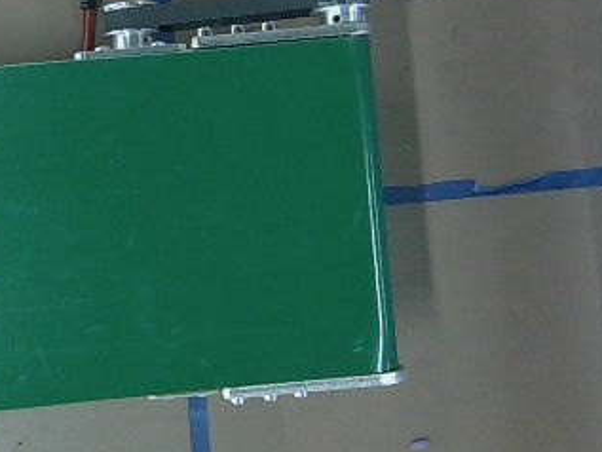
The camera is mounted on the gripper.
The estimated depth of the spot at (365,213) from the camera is forty centimetres.
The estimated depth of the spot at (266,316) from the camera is forty centimetres.
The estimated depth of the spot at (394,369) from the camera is forty-one centimetres.
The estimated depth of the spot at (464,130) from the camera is forty-seven centimetres.
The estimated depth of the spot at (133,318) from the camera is thirty-nine centimetres.
